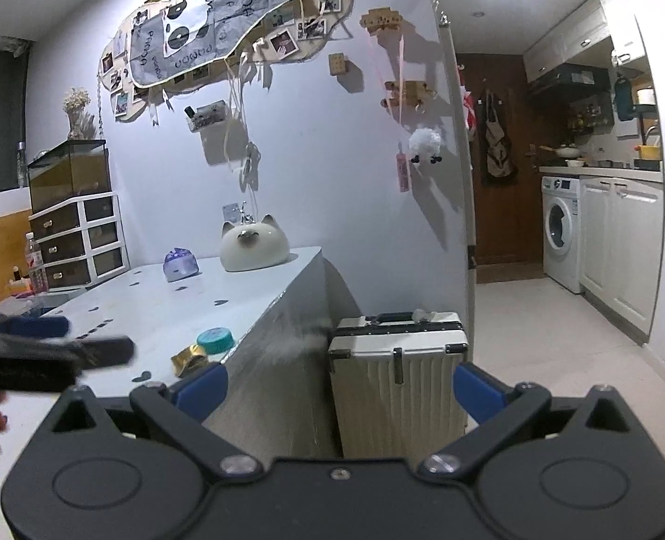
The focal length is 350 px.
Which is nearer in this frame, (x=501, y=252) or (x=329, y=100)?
(x=329, y=100)

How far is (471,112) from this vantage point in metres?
2.436

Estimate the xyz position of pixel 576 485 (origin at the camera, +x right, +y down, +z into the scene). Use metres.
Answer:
(0.042, 0.037, 0.040)

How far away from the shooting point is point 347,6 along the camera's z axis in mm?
778

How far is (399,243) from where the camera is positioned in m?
0.943

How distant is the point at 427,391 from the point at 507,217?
8.152 feet

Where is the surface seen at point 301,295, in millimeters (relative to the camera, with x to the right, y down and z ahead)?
(-65, 54, 727)

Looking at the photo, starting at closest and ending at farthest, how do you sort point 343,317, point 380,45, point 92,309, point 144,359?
point 144,359, point 92,309, point 380,45, point 343,317

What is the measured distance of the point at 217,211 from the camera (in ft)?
3.351

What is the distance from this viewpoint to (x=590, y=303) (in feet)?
6.206

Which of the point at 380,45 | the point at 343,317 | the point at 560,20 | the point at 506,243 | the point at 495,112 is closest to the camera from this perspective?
the point at 380,45

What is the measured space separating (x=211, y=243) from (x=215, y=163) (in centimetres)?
25.1

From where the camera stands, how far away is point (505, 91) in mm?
2487

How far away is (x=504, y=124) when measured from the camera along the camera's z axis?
2.565 metres

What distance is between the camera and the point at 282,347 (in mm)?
587

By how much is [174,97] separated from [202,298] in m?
0.724

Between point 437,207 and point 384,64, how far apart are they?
422 mm

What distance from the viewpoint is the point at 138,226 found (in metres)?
1.091

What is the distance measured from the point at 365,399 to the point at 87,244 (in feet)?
3.196

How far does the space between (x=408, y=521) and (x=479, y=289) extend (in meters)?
2.722

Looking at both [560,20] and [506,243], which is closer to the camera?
[560,20]

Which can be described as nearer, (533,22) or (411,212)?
(411,212)

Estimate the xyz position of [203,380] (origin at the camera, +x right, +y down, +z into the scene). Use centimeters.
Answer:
(-4.5, 3.8, 11.0)
